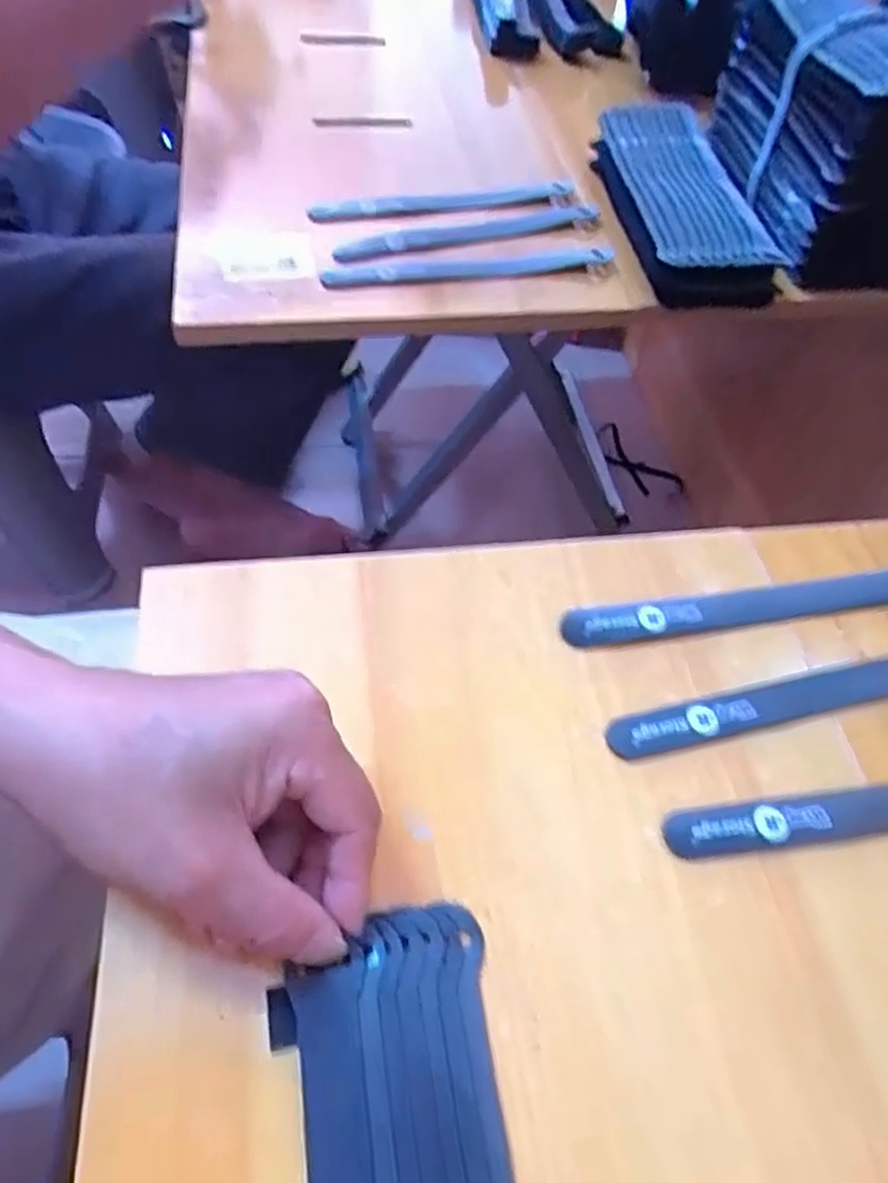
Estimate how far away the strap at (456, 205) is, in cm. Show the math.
Edges: (306, 214), (574, 192)
Actual size ≈ 20.1 cm
Size in pixels = √((574 − 306)² + (214 − 192)²) = 269 px
Focal length ≈ 730 px
Depth = focal length × actual size ÷ size in pixels = 730 × 20.1 ÷ 269 = 54.5 cm
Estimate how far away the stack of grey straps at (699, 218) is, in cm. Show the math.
Edges: (632, 104), (734, 307)
Actual size ≈ 16.9 cm
Size in pixels = √((734 − 632)² + (307 − 104)²) = 227 px
Depth = focal length × actual size ÷ size in pixels = 730 × 16.9 ÷ 227 = 54.3 cm
